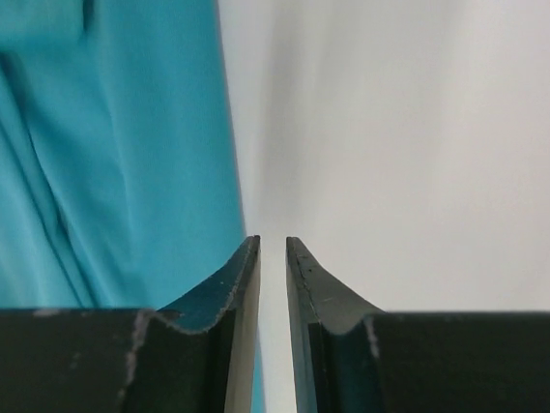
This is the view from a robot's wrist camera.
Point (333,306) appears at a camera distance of 8.1 cm.
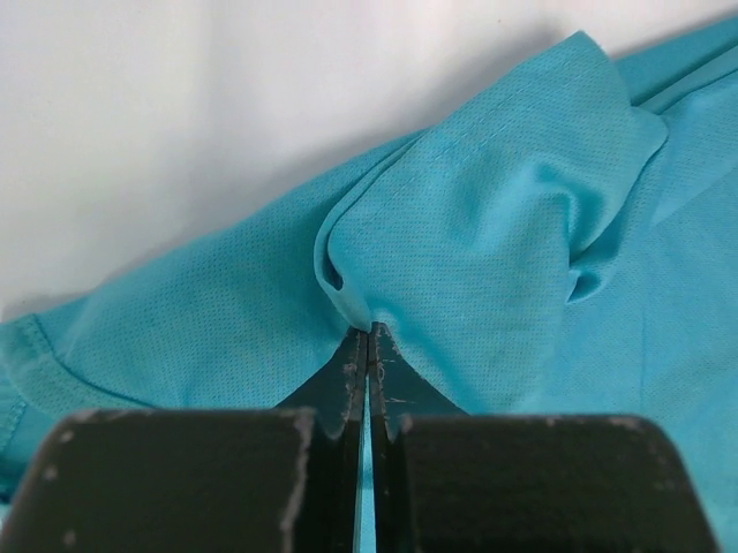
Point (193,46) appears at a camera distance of 15.1 cm.
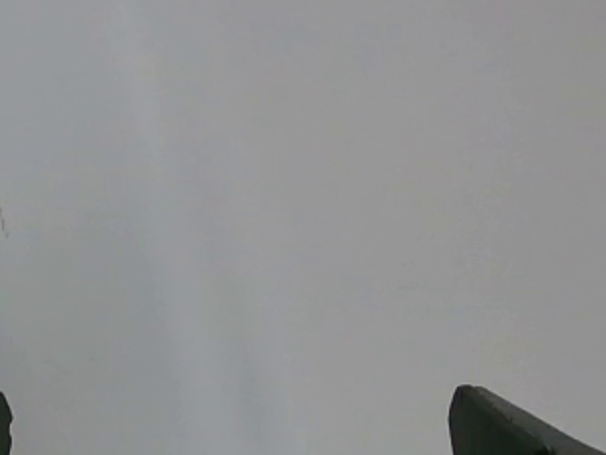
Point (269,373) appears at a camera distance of 43.4 cm.
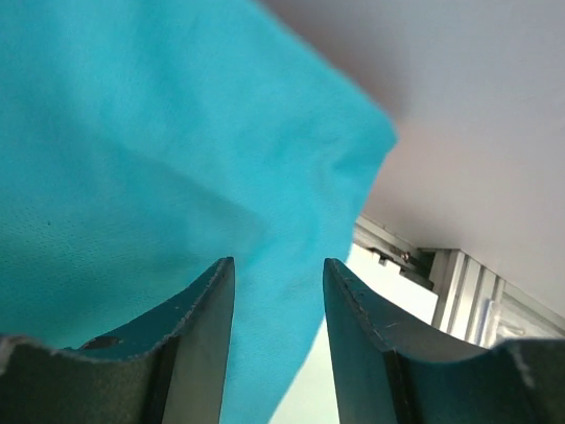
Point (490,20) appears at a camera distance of 16.1 cm.
